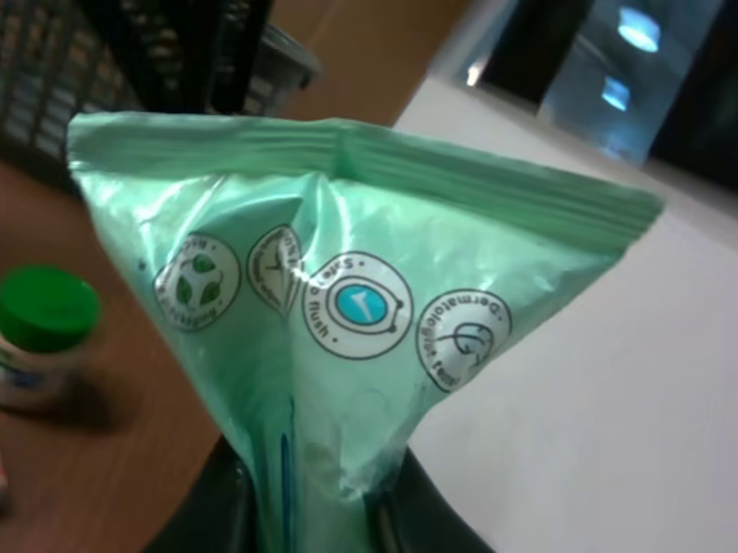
Operator question: is the green-lidded jar on the right of the gripper? No.
How far ahead, along the approach direction, is the green-lidded jar from the gripper fingers, in inches? Leave out the unit. 8.0
